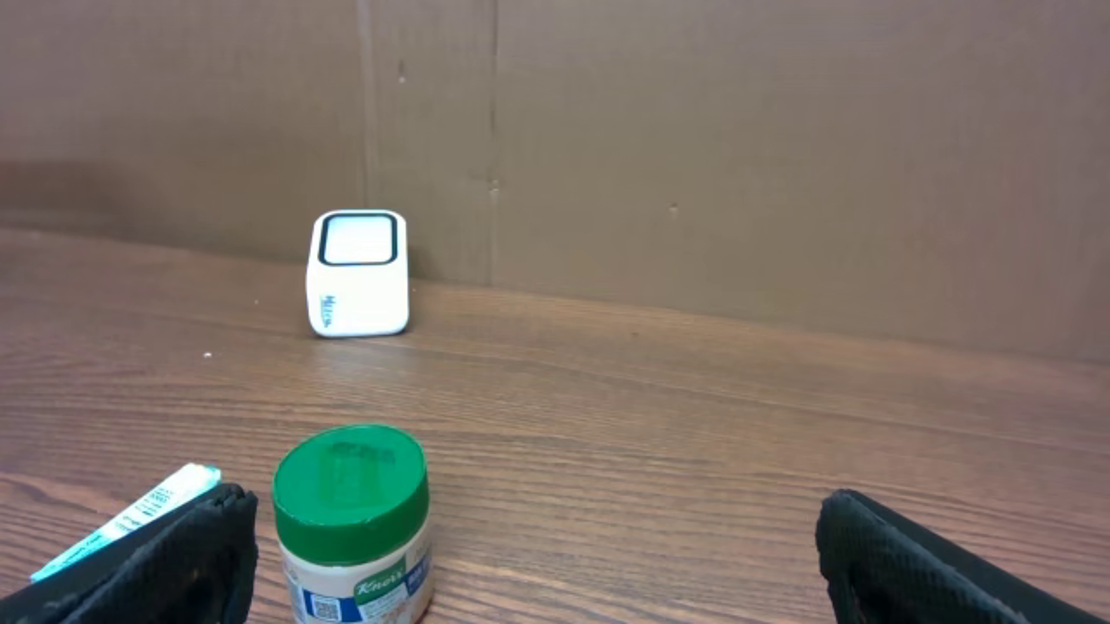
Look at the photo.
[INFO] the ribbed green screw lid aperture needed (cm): 6.2
